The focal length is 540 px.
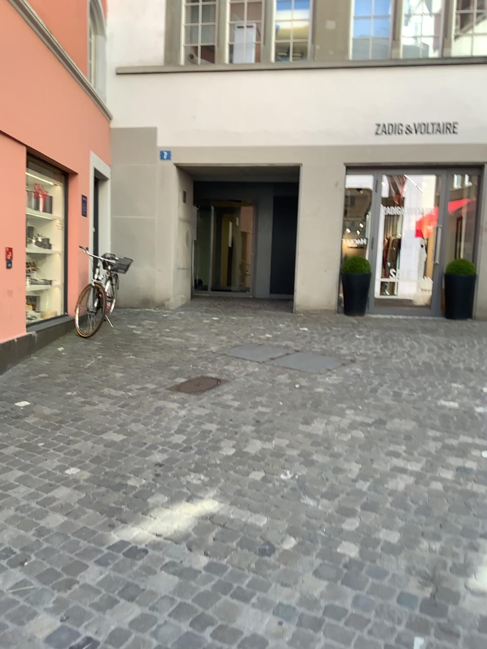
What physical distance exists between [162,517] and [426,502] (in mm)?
1321

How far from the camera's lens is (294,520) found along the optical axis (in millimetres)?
2578

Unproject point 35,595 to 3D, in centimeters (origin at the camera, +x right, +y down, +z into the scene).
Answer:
(-79, 104, 205)

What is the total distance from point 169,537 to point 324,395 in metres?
2.28

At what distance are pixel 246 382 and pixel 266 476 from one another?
1797 millimetres

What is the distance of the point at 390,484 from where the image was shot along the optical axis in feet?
9.60

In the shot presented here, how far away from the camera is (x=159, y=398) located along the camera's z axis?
4371 mm

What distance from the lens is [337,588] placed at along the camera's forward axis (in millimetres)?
2098

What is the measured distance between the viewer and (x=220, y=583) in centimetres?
212

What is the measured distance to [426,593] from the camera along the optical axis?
2.07m

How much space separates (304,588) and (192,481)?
101 cm

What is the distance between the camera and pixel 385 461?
3.21 metres

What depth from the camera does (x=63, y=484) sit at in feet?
9.57

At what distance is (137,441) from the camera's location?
138 inches

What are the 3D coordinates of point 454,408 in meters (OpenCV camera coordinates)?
(1.59, 0.65, 4.11)

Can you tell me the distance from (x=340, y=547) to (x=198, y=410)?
6.29ft

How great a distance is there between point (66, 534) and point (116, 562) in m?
0.35

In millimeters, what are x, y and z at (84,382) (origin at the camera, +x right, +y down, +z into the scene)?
(-1413, 529, 4750)
